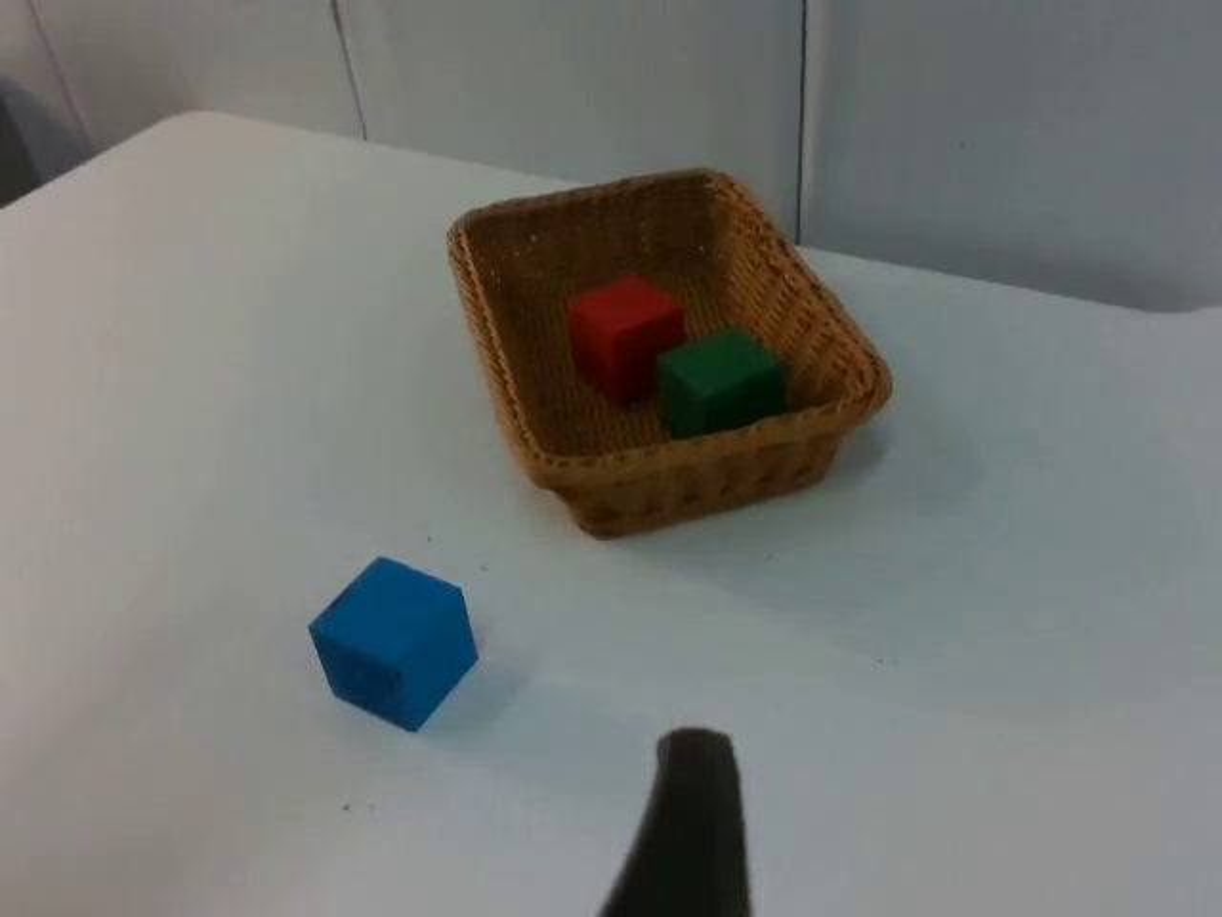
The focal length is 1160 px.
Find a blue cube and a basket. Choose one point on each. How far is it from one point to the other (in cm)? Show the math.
Blue cube: pixel (392, 639), depth ≈ 49.6 cm
Basket: pixel (667, 476), depth ≈ 56.2 cm
Difference across the image ≈ 13.9 cm
Depth difference = 56.2 − 49.6 = 6.6 cm
Total distance = √(difference across the image² + depth difference²) = √(13.9² + 6.6²) = 15.4 cm
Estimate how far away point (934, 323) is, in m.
0.725
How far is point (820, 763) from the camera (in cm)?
48.8
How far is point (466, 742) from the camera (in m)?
0.513
